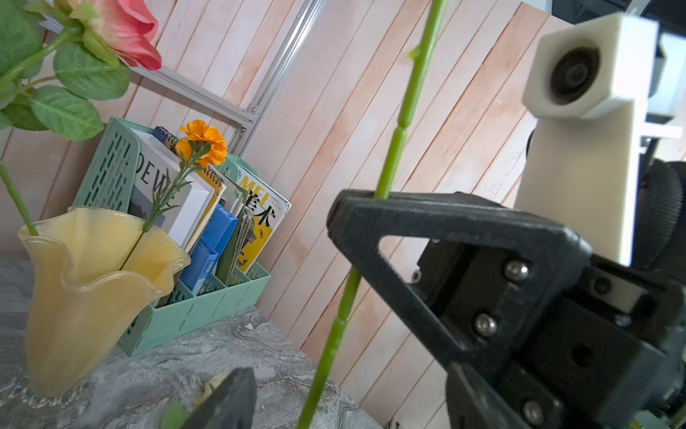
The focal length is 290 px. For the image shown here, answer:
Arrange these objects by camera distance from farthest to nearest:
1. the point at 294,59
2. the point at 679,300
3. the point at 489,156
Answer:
1. the point at 294,59
2. the point at 489,156
3. the point at 679,300

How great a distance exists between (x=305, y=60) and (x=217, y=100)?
0.862 feet

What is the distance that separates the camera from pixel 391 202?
0.294 ft

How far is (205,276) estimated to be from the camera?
554 millimetres

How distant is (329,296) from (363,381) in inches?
8.36

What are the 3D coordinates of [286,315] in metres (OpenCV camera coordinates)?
(-0.155, 0.260, 0.798)

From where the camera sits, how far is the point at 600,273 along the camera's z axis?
94mm

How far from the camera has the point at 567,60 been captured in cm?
11.4

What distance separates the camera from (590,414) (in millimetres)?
87

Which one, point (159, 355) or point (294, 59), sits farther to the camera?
point (294, 59)

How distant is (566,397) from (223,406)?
0.10 meters

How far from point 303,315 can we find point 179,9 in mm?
687

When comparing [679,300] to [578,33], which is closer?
[679,300]

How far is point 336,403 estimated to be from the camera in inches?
25.24

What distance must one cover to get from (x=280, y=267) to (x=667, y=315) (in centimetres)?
77.8

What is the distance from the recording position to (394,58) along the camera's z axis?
720mm

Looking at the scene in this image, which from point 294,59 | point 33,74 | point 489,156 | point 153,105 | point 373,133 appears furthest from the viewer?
point 294,59

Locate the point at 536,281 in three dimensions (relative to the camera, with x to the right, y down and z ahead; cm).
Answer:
(6.4, 2.1, 9.3)

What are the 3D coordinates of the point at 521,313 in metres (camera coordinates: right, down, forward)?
(0.059, 0.031, 0.095)

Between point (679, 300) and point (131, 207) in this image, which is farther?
point (131, 207)

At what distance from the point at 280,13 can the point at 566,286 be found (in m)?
0.82

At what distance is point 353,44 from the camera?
2.451ft

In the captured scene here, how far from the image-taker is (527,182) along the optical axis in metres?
0.13
